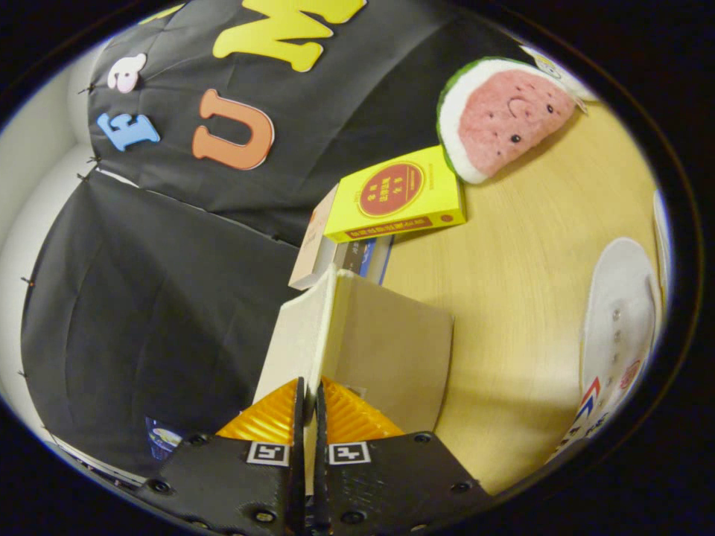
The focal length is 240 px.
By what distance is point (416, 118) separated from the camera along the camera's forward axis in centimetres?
48.4

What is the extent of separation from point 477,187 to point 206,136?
0.822 m

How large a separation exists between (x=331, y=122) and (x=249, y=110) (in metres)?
0.252

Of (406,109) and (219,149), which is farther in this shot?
(219,149)

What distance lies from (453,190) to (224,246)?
0.942 metres

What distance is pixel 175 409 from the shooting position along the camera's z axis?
636mm

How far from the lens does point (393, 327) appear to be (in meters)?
0.191

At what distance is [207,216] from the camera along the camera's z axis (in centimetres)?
90.3

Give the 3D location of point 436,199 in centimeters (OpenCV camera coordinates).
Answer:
(12.2, -11.6, 33.5)

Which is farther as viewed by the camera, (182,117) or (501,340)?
(182,117)

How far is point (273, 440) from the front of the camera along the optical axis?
6.5cm

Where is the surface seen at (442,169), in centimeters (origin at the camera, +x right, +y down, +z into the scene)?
(14.6, -18.4, 34.8)

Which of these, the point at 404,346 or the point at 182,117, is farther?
the point at 182,117

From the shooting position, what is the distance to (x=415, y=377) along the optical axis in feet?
0.638

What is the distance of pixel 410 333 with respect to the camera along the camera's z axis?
0.204 metres

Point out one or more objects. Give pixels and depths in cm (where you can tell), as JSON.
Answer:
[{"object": "storage box lid", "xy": [348, 342], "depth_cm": 15.8}, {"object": "white shoe", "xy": [616, 327]}, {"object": "watermelon-slice plush toy", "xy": [504, 115]}, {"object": "wooden table", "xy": [519, 298], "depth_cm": 21.7}]

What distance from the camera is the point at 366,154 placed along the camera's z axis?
622 millimetres

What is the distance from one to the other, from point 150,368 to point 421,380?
3.596 ft
